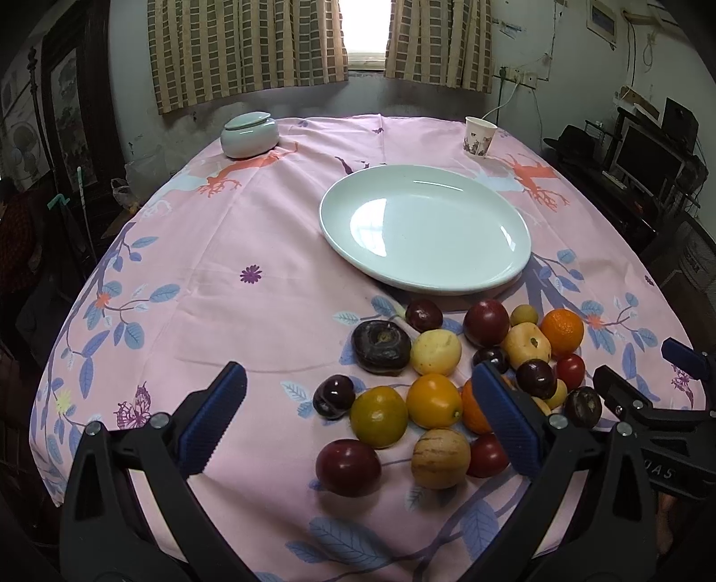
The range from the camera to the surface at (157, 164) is 827 millimeters.
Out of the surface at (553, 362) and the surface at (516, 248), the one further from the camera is the surface at (516, 248).
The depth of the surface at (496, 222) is 330 millimeters.
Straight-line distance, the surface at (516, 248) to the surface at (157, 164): 1234 millimeters.
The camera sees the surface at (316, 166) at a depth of 465 millimeters.
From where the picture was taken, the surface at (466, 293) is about 229 millimeters away.
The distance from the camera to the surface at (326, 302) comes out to 255 millimeters.
